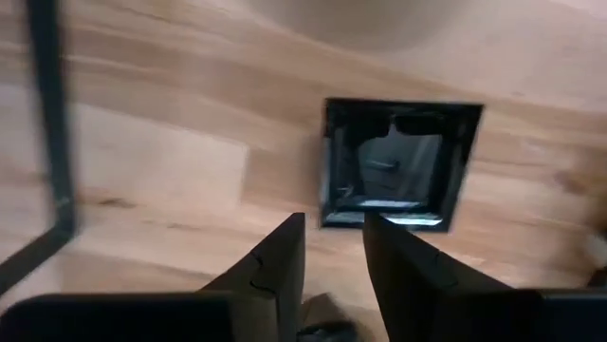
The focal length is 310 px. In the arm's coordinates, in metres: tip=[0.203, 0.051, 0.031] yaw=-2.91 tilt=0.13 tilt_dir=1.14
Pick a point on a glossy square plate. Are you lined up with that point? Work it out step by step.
Glossy square plate: pixel (398, 166)
Where the gripper would land: (339, 170)
Error right in the image ≈ 0.028 m
Error up in the image ≈ 0.003 m
Image right, in the arm's axes = (cos(yaw), sin(yaw)) = (cos(-2.91), sin(-2.91)) = (-0.973, -0.230)
Image up, in the arm's axes = (-sin(yaw), cos(yaw)) = (0.230, -0.973)
Move = error right · image right + error up · image up = 0.028 · (-0.973, -0.230) + 0.003 · (0.230, -0.973) = (-0.027, -0.009) m
Goal = tip + move = (0.203, 0.051) + (-0.027, -0.009) = (0.176, 0.042) m
Distance to move = √((-0.027)² + (-0.009)²) = 0.028 m
Lined up (within 0.02 m)? 0.028 ≥ 0.02, so no
